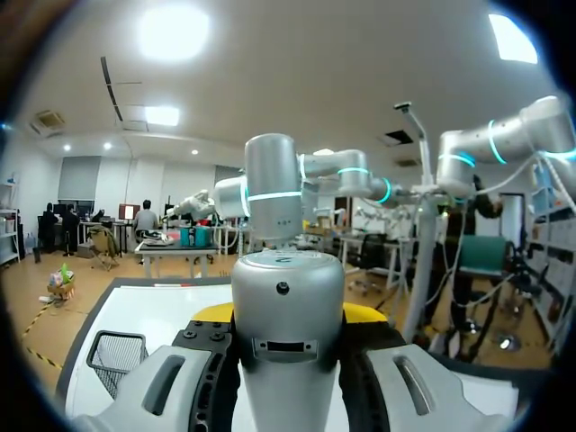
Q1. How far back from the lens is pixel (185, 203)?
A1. 4.8 ft.

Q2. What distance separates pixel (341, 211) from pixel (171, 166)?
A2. 16.3 ft.

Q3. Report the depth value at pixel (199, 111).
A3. 7.8 ft.

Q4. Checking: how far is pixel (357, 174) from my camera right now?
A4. 2.2 ft.

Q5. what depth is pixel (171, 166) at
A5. 13.0 ft.

